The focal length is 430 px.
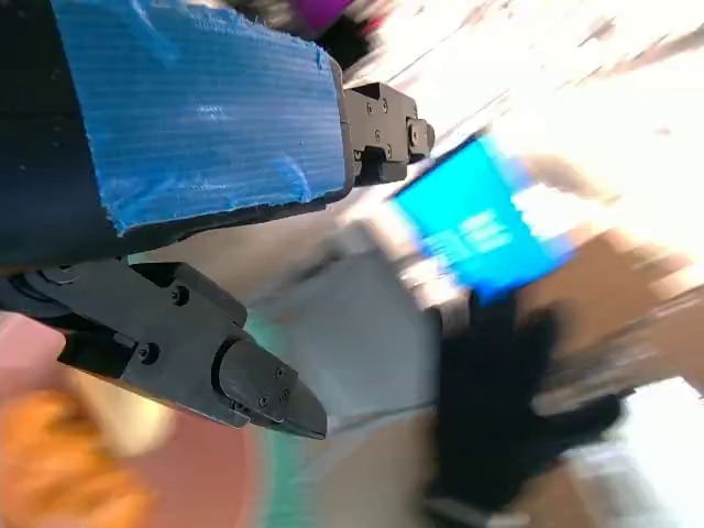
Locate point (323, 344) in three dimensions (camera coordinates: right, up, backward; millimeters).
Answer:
(-78, -227, -1260)

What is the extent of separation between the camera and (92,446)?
0.823ft

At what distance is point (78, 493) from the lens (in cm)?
22.8

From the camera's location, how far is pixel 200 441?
33.9cm

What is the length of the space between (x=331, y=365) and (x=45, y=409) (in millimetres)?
1043

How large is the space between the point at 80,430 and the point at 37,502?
4.2cm

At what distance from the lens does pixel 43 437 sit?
0.757ft

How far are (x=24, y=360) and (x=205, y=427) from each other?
13.8cm

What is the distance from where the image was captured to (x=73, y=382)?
300 millimetres

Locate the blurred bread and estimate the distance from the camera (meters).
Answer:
(61, 462), 0.230 meters

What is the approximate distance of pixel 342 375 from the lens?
1249 millimetres

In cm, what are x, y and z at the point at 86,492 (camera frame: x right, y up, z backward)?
(-14.2, -12.1, -22.9)

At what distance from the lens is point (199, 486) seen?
317 mm

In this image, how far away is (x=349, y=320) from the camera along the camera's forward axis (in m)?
1.22
